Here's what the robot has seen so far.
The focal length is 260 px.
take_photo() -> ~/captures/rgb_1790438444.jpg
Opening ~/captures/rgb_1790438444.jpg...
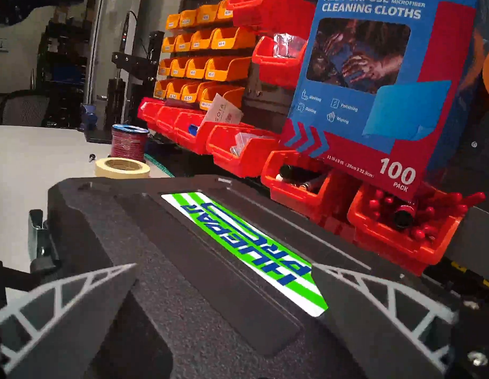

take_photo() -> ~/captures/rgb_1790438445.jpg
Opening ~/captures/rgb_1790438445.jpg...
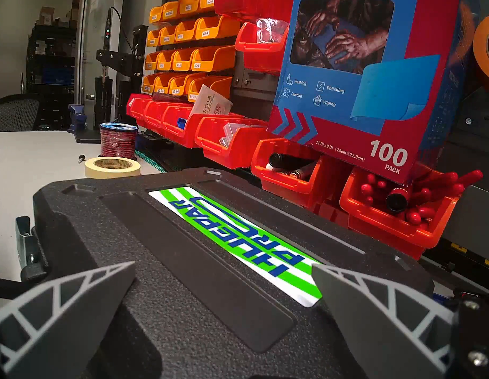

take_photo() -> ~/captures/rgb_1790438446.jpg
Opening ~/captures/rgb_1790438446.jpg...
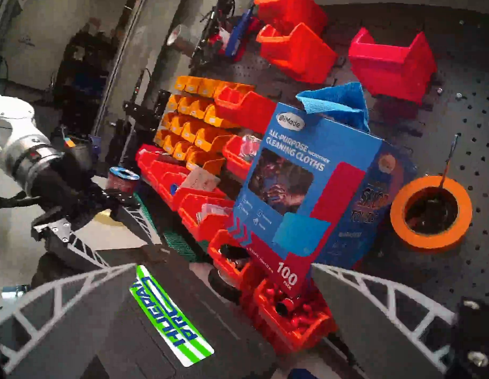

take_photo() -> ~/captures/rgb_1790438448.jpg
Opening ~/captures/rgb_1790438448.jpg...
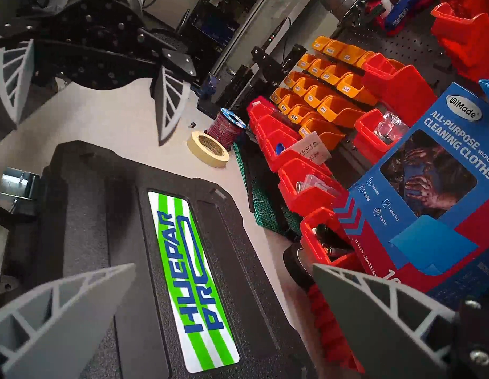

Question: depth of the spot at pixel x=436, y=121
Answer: 303 mm

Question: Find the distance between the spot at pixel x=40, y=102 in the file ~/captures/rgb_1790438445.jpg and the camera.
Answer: 1418 mm

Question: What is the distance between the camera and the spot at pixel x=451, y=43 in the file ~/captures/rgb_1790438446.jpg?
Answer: 412 mm

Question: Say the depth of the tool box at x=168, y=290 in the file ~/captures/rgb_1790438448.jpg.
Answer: 176 mm

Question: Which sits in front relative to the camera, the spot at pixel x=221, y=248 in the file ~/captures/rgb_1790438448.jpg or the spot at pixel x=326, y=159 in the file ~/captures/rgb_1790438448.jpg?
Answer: the spot at pixel x=221, y=248 in the file ~/captures/rgb_1790438448.jpg

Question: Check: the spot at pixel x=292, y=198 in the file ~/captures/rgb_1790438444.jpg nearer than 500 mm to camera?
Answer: yes

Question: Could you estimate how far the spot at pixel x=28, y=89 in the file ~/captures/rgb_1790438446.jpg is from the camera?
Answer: 3681 mm

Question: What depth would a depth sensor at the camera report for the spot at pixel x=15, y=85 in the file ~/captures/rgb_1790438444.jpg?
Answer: 3505 mm

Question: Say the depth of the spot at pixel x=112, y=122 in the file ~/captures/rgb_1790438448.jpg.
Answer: 486 mm

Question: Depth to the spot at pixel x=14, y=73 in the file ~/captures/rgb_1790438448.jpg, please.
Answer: 118 mm

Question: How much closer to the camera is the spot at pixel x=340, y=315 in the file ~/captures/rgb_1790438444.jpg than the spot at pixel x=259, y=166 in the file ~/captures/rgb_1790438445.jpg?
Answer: 288 mm

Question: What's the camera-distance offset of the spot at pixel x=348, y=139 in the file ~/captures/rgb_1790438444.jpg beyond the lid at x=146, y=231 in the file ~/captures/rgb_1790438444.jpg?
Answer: 143 mm

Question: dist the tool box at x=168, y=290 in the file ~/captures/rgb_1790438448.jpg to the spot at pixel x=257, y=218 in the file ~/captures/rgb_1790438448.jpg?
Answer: 422 mm

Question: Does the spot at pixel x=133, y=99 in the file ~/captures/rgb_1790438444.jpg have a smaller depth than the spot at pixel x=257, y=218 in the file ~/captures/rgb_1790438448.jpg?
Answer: no

